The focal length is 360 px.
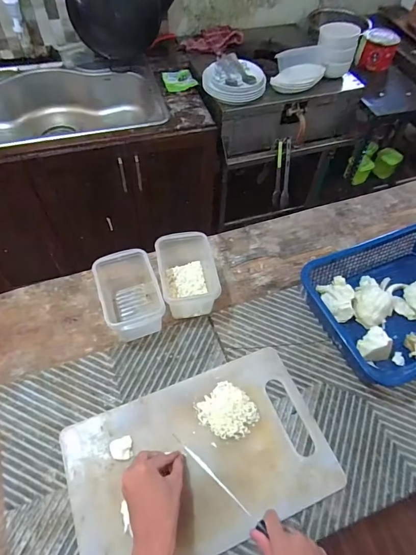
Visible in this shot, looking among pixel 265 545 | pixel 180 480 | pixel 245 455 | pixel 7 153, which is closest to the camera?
pixel 265 545

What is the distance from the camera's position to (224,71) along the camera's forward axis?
127.5 cm

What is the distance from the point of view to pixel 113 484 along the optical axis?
0.545 metres

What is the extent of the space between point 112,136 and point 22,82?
0.525 metres

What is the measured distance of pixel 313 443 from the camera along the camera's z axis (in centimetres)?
58.8

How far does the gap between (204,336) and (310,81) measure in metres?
1.077

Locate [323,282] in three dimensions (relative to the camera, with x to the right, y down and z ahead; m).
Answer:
(0.236, 0.011, 0.734)

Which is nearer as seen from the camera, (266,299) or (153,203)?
(266,299)

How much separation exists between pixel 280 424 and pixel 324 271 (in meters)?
0.302

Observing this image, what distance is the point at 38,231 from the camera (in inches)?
56.28

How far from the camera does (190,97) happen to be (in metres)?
1.323

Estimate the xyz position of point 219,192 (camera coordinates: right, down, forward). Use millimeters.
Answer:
(52, -369, 1567)

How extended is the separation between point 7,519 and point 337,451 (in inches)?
20.17

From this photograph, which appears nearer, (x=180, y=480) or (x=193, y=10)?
(x=180, y=480)

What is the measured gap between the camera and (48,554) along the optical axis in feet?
1.654

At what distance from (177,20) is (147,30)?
210 millimetres

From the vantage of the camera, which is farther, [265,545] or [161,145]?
[161,145]

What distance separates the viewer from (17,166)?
1197 mm

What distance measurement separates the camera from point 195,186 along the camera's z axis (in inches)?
57.04

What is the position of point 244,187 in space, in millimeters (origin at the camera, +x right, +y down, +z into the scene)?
(166, -407, 1638)

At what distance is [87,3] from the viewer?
50.24 inches

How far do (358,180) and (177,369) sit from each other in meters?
1.295

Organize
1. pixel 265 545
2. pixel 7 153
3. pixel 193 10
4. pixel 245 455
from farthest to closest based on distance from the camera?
pixel 193 10 > pixel 7 153 > pixel 245 455 > pixel 265 545
